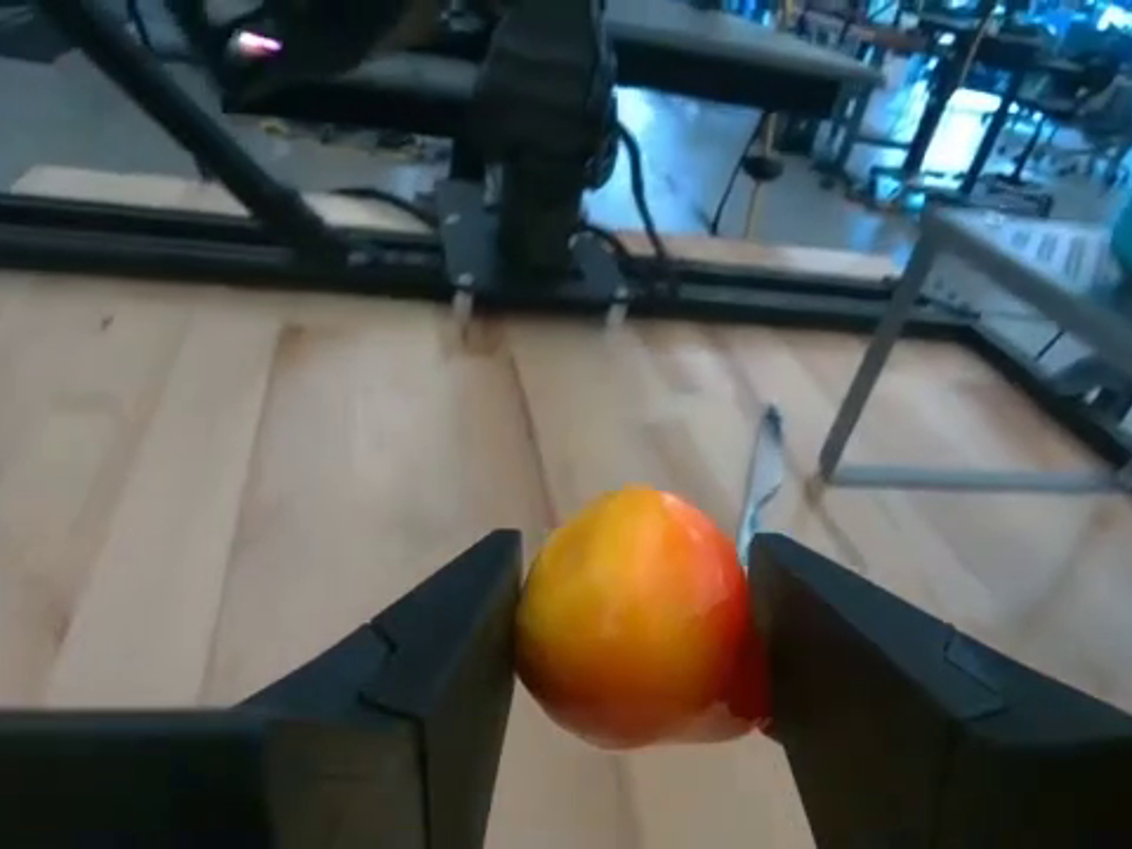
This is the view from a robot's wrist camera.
> Give me the width of the orange-red fruit, please. Answer in cm. Digits only.
2.7
